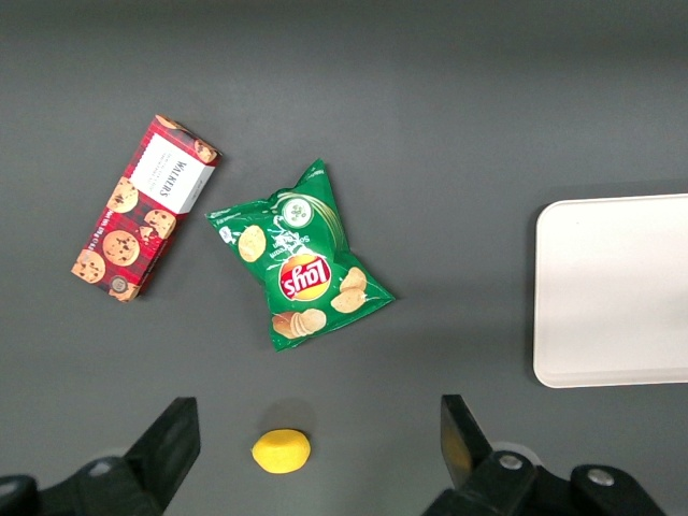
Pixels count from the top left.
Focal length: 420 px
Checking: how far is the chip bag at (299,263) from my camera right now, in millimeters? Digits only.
503
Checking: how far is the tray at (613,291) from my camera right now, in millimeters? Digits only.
554
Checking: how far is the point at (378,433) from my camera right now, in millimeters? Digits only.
595
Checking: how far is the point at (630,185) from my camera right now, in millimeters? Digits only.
532
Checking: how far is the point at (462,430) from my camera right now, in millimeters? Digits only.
115
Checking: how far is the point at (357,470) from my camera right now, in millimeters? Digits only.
605
